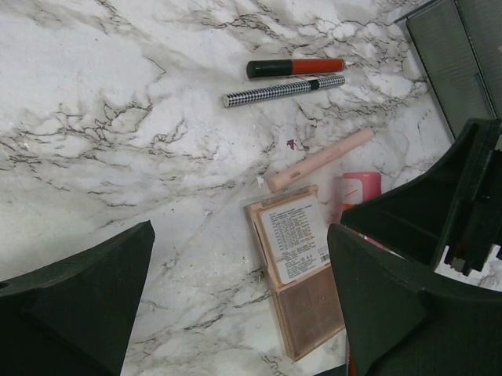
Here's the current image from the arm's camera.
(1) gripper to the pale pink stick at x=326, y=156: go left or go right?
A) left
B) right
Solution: B)
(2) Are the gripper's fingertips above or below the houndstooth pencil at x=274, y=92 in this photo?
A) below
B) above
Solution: A)
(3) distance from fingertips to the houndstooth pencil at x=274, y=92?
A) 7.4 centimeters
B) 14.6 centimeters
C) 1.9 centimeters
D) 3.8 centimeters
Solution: B)
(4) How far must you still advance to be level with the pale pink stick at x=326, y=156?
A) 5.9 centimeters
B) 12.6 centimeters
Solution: B)
